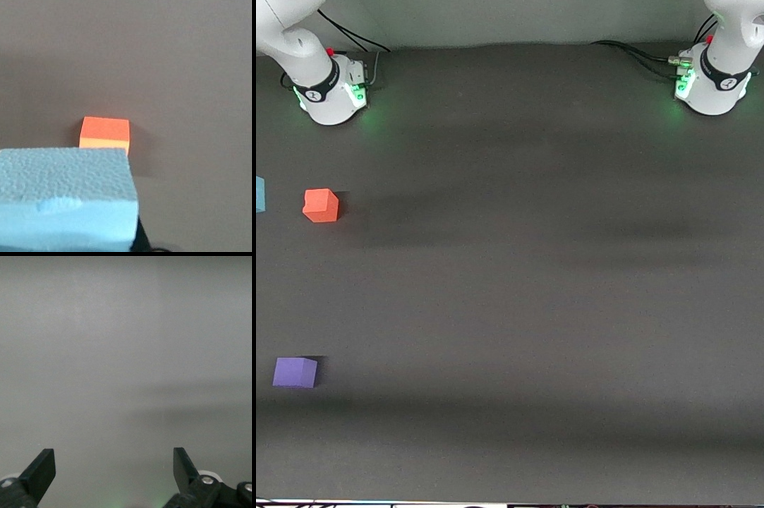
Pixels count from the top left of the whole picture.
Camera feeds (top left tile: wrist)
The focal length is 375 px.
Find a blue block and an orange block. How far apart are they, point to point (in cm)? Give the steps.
Blue block: at (56, 226), depth ≈ 13.4 cm
Orange block: at (106, 134), depth ≈ 46.7 cm
Difference in the image plane ≈ 4.5 cm
Depth difference = 46.7 - 13.4 = 33.3 cm
Straight-line distance = √(difference in the image plane² + depth difference²) = √(4.5² + 33.3²) = 33.6 cm
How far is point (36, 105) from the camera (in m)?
0.509
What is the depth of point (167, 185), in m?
0.535
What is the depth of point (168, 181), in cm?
53.2
